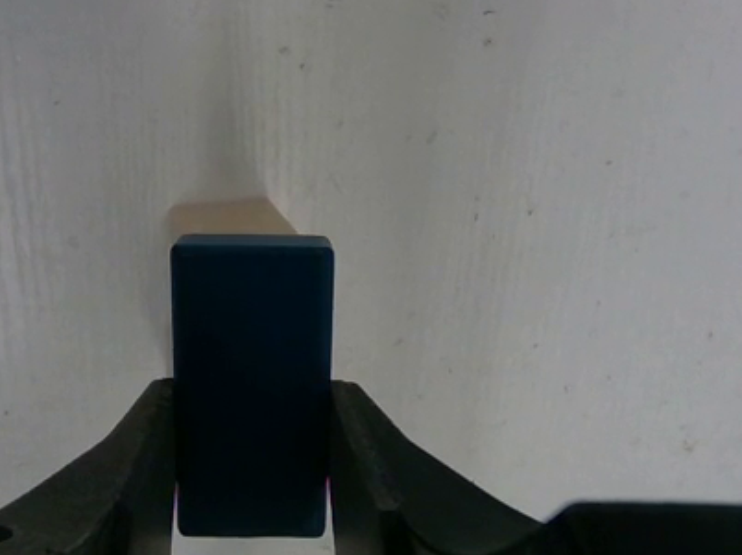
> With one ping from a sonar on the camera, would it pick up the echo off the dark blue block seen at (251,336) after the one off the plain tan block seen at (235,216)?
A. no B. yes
A. no
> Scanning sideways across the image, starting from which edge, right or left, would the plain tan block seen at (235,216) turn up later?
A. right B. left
A. right
